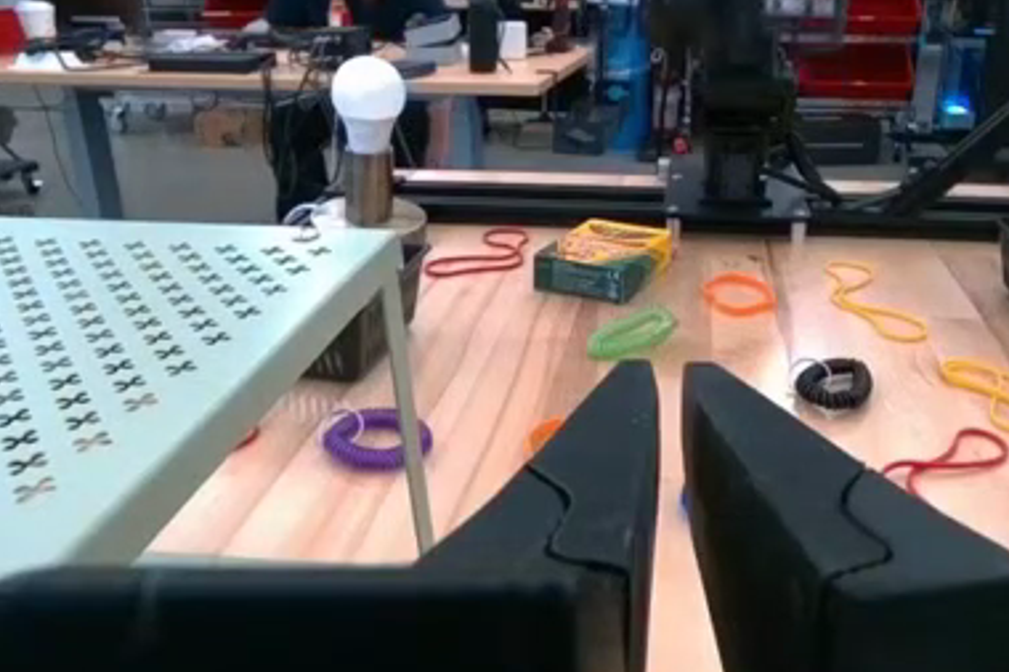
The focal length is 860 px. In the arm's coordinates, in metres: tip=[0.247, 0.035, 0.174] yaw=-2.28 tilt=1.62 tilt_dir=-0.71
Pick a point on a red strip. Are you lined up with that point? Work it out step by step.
Red strip: at (938, 463)
Going straight down, the gripper lands: below the picture
Gap right in the picture ≈ 0.154 m
Gap up in the picture ≈ 0.277 m
Picture right, in the arm's axes = (cos(yaw), sin(yaw)) = (cos(-2.28), sin(-2.28)) = (-0.651, -0.759)
Picture up, in the arm's axes = (-sin(yaw), cos(yaw)) = (0.759, -0.651)
Move = gap right * picture right + gap up * picture up = 0.154 * (-0.651, -0.759) + 0.277 * (0.759, -0.651) = (0.110, -0.297) m
Target = tip + move = (0.247, 0.035) + (0.110, -0.297) = (0.357, -0.262) m
Length of the move = sqrt(0.110^2 + (-0.297)^2) = 0.317 m
Lined up (within 0.02 m)? 0.317 >= 0.02, so no
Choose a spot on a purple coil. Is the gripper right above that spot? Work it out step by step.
Purple coil: at (378, 460)
Going straight down, the gripper lands: below the picture
Gap right in the picture ≈ -0.123 m
Gap up in the picture ≈ 0.278 m
Picture right, in the arm's axes = (cos(yaw), sin(yaw)) = (cos(-2.28), sin(-2.28)) = (-0.651, -0.759)
Picture up, in the arm's axes = (-sin(yaw), cos(yaw)) = (0.759, -0.651)
Move = gap right * picture right + gap up * picture up = -0.123 * (-0.651, -0.759) + 0.278 * (0.759, -0.651) = (0.291, -0.088) m
Target = tip + move = (0.247, 0.035) + (0.291, -0.088) = (0.538, -0.053) m
Length of the move = sqrt(0.291^2 + (-0.088)^2) = 0.304 m
Lined up (within 0.02 m)? 0.304 >= 0.02, so no
